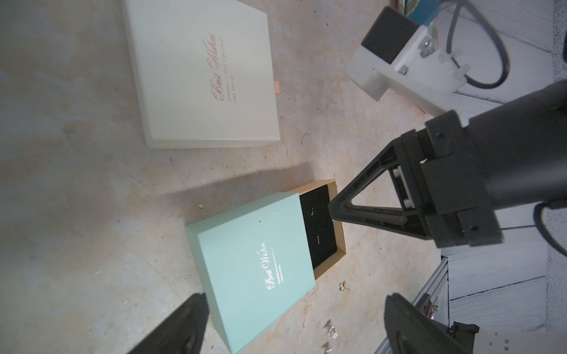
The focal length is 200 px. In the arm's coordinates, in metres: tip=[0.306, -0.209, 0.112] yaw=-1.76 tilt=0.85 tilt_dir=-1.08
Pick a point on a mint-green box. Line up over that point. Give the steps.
Mint-green box: at (249, 244)
Going straight down, the gripper lands at: (233, 264)
Error right in the picture ≈ 0.012 m
Error up in the picture ≈ 0.012 m
Picture right, in the arm's axes = (cos(yaw), sin(yaw)) = (cos(-1.76), sin(-1.76)) = (-0.188, -0.982)
Picture up, in the arm's axes = (-sin(yaw), cos(yaw)) = (0.982, -0.188)
Move = error right · picture right + error up · picture up = 0.012 · (-0.188, -0.982) + 0.012 · (0.982, -0.188) = (0.010, -0.014) m
Target = tip + move = (0.306, -0.209) + (0.010, -0.014) = (0.316, -0.223) m
Distance to move = √(0.010² + (-0.014)²) = 0.017 m
Already lined up (within 0.02 m)? 0.017 < 0.02, so yes
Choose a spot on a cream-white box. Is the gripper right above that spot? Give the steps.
Cream-white box: at (199, 43)
Going straight down, the gripper lands at: (233, 264)
Error right in the picture ≈ -0.025 m
Error up in the picture ≈ 0.139 m
Picture right, in the arm's axes = (cos(yaw), sin(yaw)) = (cos(-1.76), sin(-1.76)) = (-0.188, -0.982)
Picture up, in the arm's axes = (-sin(yaw), cos(yaw)) = (0.982, -0.188)
Move = error right · picture right + error up · picture up = -0.025 · (-0.188, -0.982) + 0.139 · (0.982, -0.188) = (0.141, -0.002) m
Target = tip + move = (0.306, -0.209) + (0.141, -0.002) = (0.447, -0.211) m
Distance to move = √(0.141² + (-0.002)²) = 0.141 m
Lined up (within 0.02 m)? 0.141 ≥ 0.02, so no
